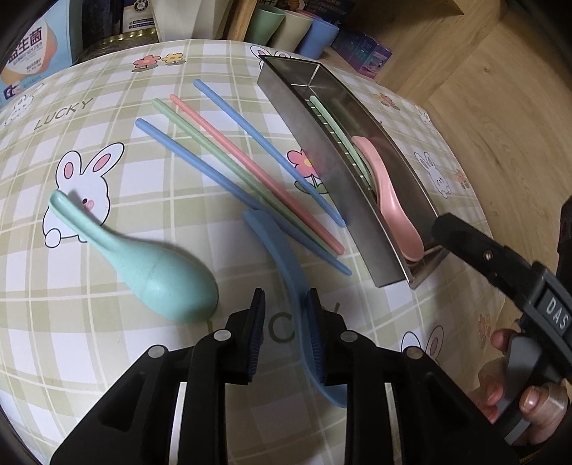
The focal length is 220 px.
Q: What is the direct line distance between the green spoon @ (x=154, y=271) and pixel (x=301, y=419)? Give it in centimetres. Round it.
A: 13
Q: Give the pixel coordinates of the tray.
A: (x=321, y=150)
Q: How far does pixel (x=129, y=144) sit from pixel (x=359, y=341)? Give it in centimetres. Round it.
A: 21
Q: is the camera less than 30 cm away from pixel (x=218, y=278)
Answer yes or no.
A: Yes.
